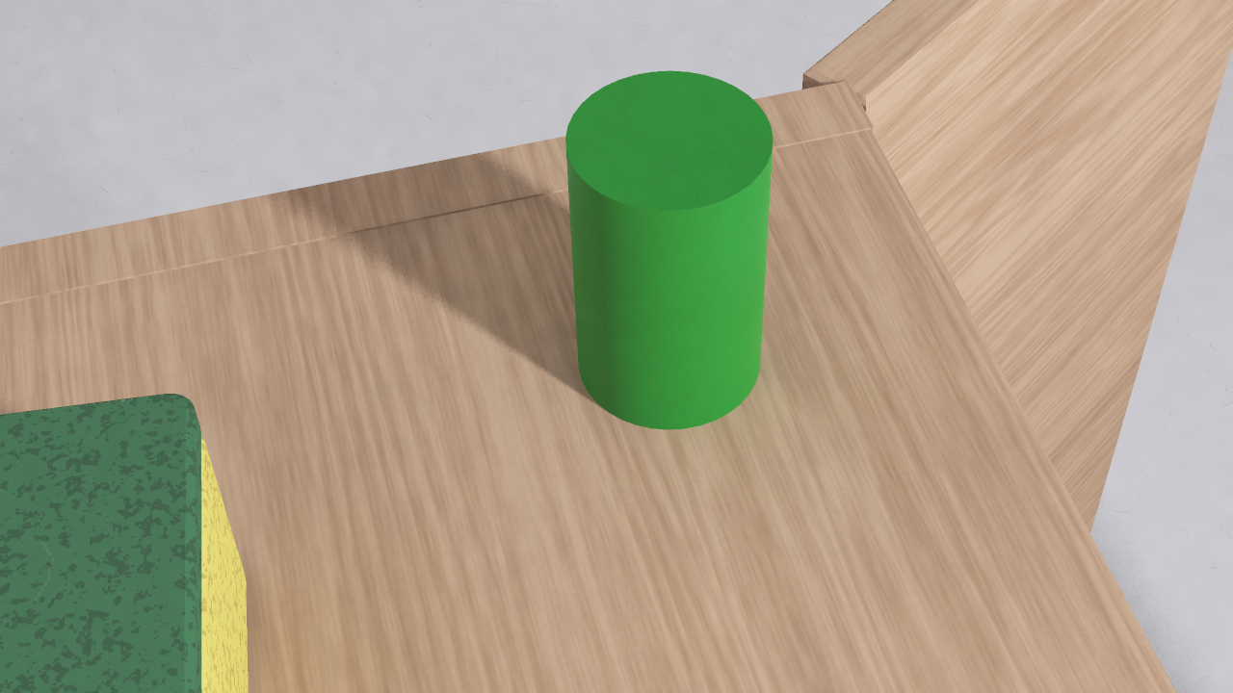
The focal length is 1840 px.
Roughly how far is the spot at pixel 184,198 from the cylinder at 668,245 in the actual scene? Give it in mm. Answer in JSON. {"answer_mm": 1894}
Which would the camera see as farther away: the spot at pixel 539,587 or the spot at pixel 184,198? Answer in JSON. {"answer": "spot at pixel 184,198"}
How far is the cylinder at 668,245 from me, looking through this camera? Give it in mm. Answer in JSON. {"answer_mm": 248}
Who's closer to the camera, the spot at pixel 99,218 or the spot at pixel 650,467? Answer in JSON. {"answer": "spot at pixel 650,467"}
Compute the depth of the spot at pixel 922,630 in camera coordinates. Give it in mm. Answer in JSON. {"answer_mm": 253}
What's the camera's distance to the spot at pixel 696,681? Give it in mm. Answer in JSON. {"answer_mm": 248}
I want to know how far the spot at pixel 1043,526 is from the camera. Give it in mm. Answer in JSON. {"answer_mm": 264}
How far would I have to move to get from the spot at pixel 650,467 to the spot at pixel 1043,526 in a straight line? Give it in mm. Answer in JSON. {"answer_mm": 57}
